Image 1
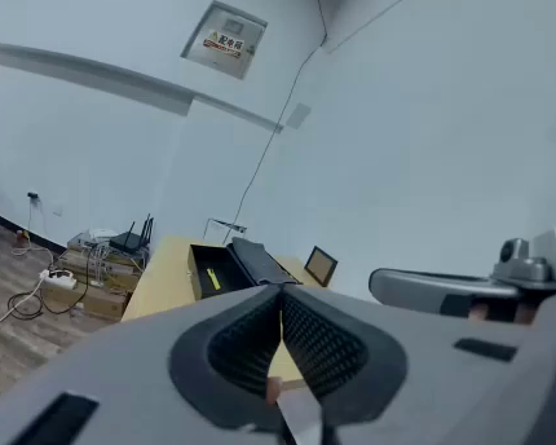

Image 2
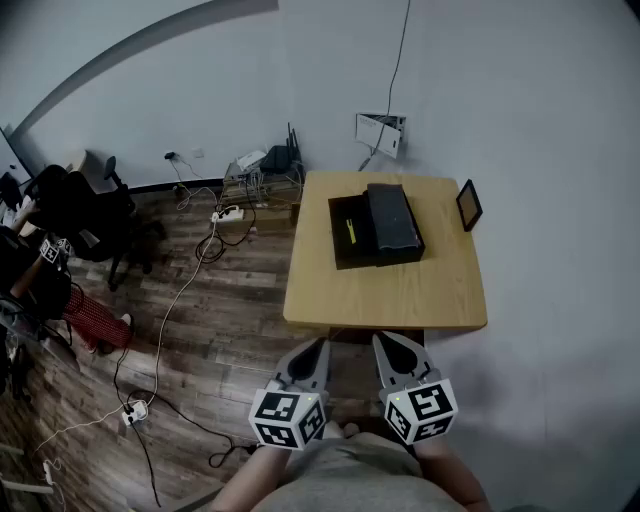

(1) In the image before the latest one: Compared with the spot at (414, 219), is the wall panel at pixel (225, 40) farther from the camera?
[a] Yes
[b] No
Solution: a
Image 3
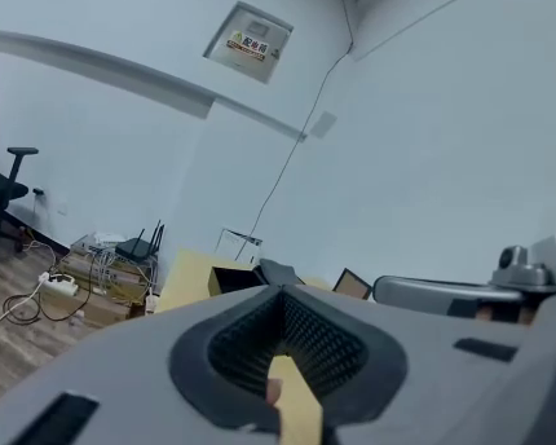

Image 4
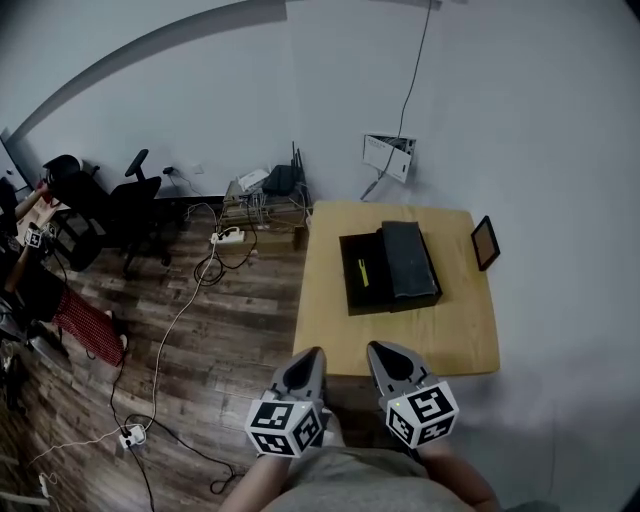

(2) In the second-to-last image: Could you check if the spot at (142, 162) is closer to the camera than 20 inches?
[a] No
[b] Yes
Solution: a
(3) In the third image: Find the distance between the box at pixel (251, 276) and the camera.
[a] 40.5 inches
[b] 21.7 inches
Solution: b
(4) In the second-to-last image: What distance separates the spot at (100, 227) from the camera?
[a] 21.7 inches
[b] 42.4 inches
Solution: b
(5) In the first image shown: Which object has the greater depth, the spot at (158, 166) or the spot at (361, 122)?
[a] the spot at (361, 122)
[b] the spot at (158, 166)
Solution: b
